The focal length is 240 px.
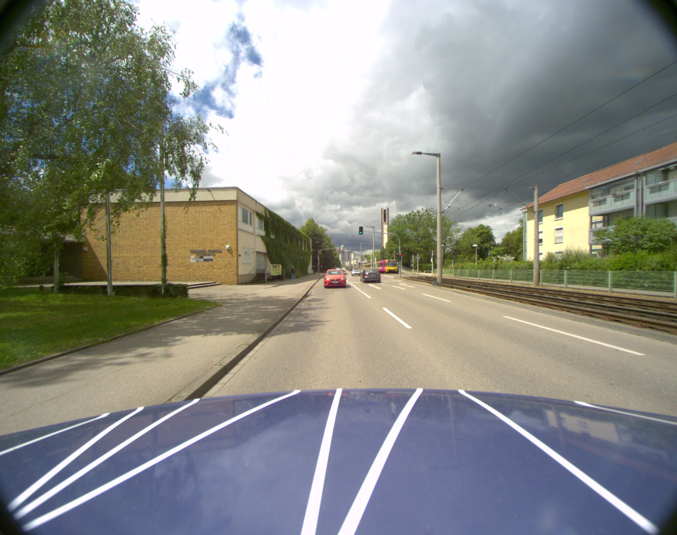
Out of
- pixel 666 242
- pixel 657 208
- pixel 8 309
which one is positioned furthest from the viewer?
pixel 657 208

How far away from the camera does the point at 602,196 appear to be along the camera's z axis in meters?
22.3

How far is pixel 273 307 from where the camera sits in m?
9.76

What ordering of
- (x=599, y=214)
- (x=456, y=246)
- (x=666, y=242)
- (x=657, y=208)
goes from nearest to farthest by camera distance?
(x=666, y=242), (x=657, y=208), (x=599, y=214), (x=456, y=246)

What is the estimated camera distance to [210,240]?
2010 cm

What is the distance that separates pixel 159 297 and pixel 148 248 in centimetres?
1323

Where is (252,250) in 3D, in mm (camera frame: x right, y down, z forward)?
(-8486, -1927, 23070)

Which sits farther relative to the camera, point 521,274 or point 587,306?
point 521,274

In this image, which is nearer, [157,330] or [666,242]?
[157,330]

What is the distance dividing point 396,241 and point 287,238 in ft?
140

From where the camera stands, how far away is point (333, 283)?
17.7 m

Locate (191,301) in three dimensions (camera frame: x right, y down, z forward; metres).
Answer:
(-6.68, 1.42, 10.74)

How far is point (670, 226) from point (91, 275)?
42326 millimetres

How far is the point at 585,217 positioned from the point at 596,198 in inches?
143

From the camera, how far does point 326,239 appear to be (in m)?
59.3

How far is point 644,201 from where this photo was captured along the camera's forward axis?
17709 mm

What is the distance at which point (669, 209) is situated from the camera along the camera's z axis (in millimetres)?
17692

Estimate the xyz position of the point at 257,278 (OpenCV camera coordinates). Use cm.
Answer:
(-839, 81, 2419)

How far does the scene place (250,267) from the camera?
22582mm

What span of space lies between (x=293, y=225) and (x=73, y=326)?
32.8m

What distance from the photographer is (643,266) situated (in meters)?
12.6

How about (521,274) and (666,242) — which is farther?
(521,274)

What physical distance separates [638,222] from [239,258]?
28542mm
